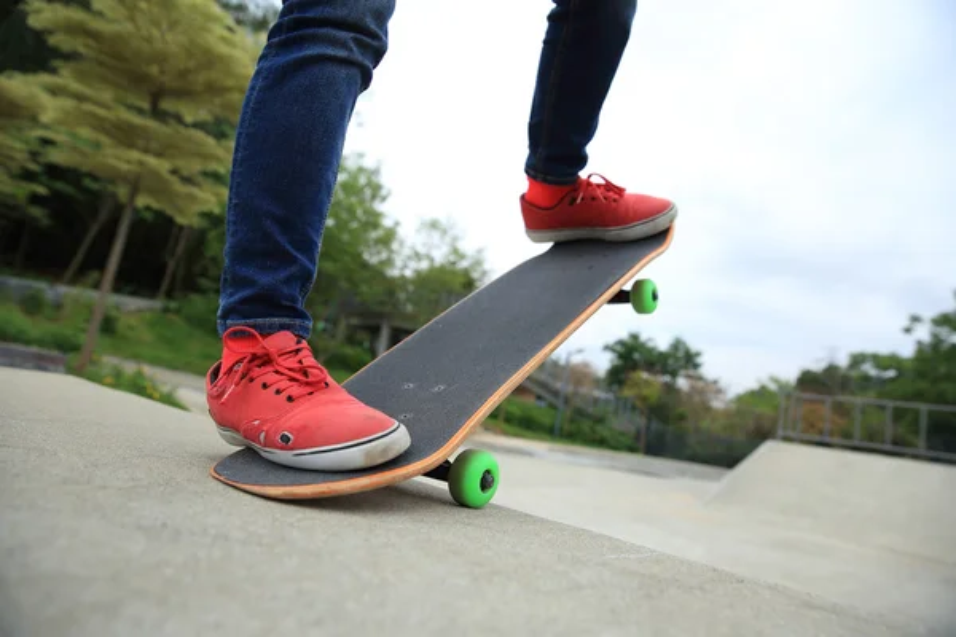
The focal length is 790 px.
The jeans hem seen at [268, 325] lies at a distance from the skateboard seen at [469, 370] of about 348 millimeters.
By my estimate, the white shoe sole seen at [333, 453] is 939 millimeters from the camera.
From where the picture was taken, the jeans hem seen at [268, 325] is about 1032 millimeters away.
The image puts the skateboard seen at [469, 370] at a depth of 1251 millimeters.
